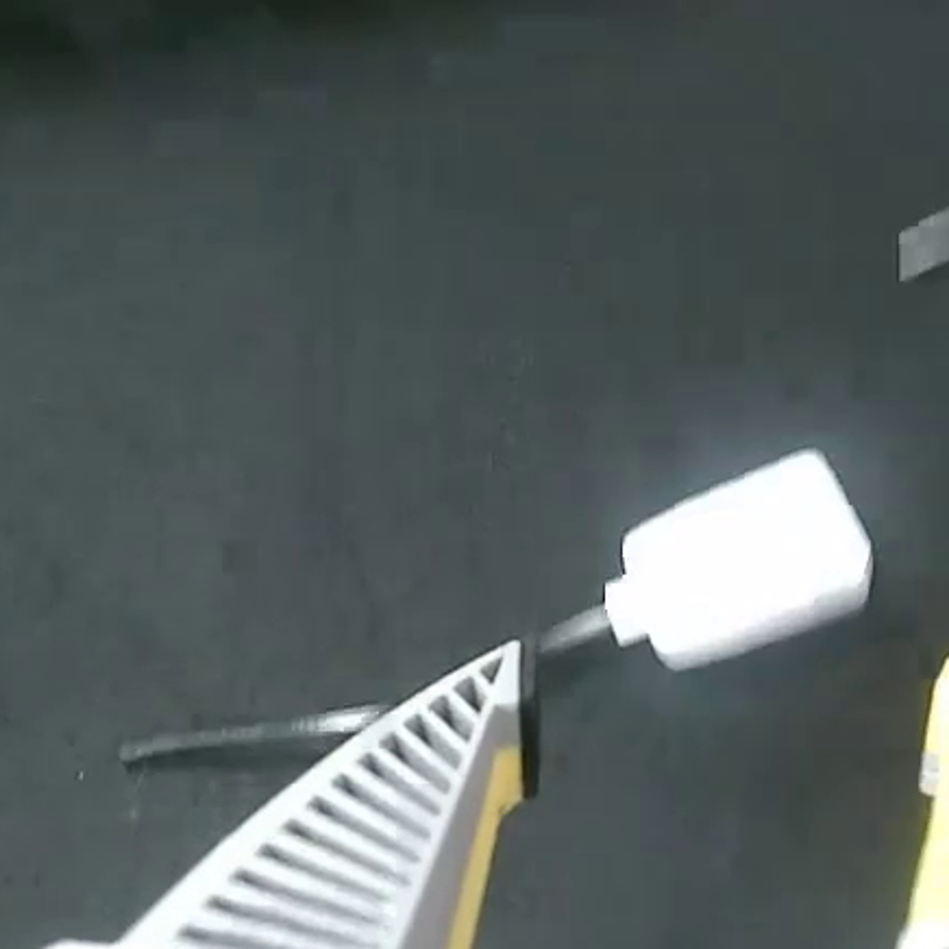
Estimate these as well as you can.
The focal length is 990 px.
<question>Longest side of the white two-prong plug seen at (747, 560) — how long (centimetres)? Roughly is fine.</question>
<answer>around 6 centimetres</answer>
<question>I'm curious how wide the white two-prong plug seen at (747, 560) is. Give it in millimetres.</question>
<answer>around 35 millimetres</answer>
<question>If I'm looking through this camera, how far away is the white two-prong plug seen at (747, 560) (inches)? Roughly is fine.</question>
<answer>around 8 inches</answer>
